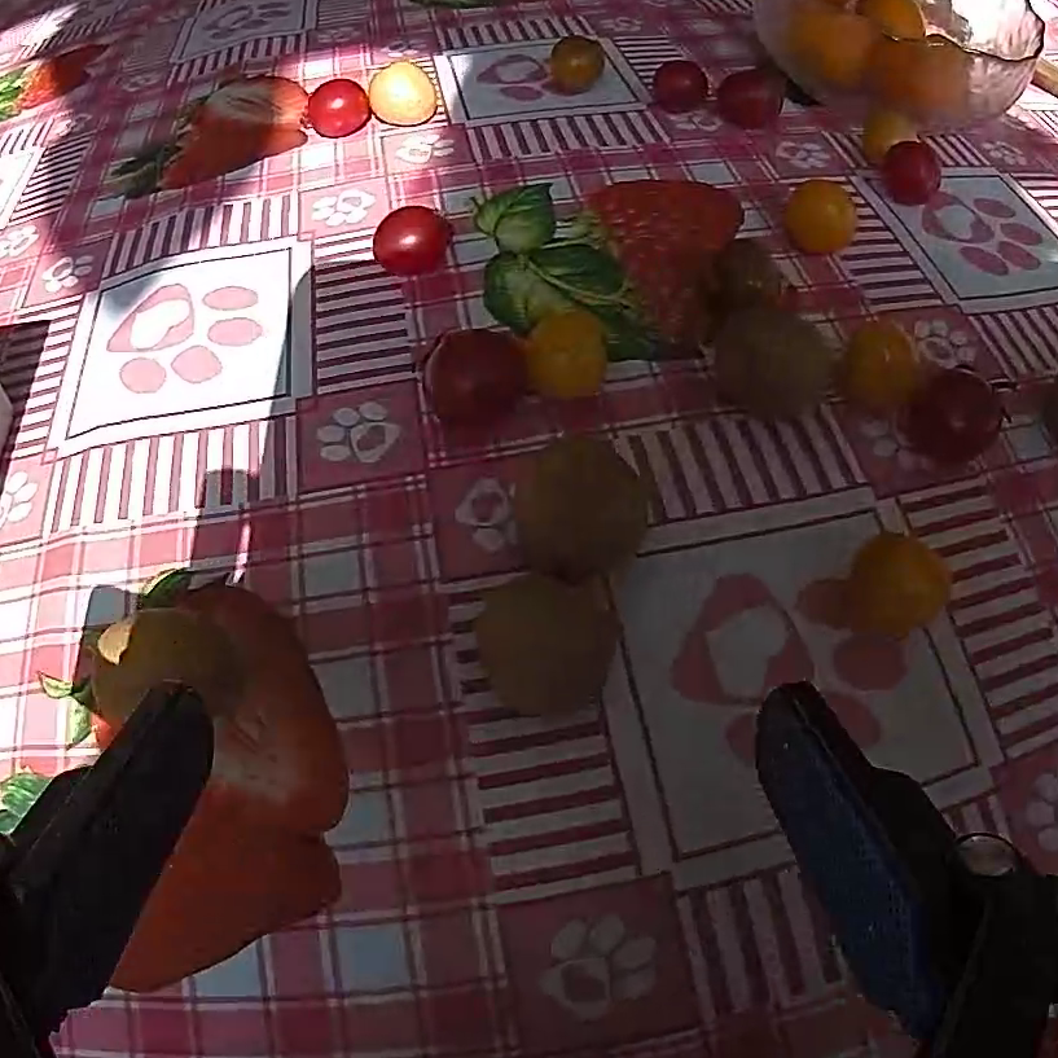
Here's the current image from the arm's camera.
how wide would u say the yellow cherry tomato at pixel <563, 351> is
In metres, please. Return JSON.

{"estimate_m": 0.018}

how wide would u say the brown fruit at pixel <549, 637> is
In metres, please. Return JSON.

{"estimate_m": 0.024}

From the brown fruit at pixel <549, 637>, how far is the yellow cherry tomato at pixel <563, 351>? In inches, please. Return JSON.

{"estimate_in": 2.7}

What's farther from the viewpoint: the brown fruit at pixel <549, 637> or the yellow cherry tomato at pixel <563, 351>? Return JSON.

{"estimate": "yellow cherry tomato"}

